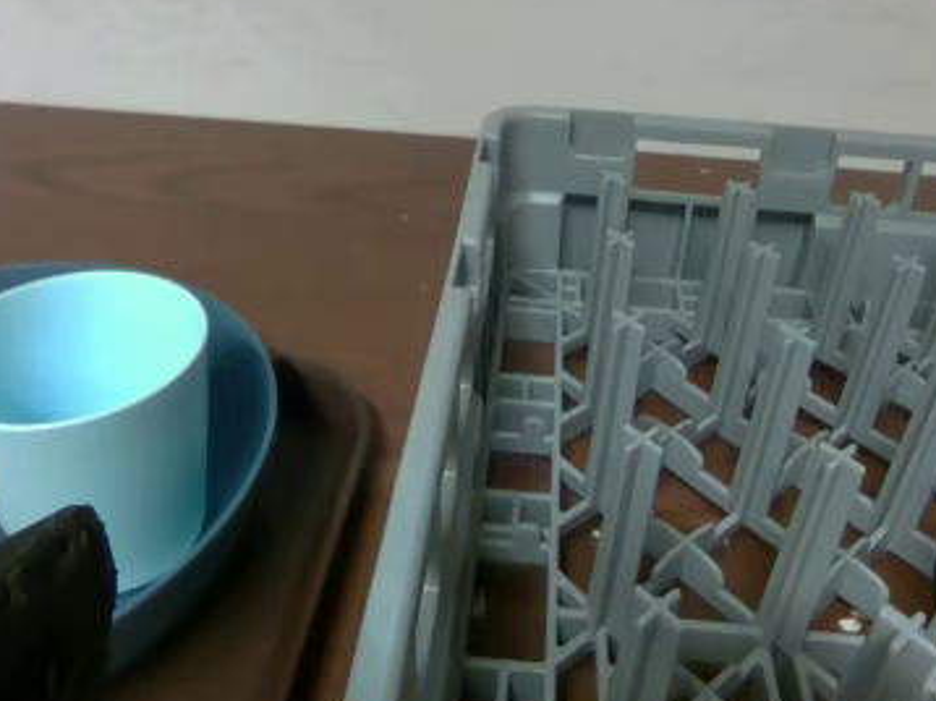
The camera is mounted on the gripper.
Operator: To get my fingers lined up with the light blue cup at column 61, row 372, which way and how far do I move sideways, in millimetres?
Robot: 147 mm to the left.
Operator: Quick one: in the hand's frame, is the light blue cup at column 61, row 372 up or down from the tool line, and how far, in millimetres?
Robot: 76 mm down.
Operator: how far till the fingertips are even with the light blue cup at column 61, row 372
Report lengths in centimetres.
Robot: 16.6 cm.
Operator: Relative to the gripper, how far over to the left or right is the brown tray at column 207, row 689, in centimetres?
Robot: 8.7 cm to the left.
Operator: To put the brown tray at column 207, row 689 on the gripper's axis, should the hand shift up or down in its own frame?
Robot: Down.
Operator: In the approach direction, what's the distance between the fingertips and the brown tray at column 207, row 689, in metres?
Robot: 0.100 m.
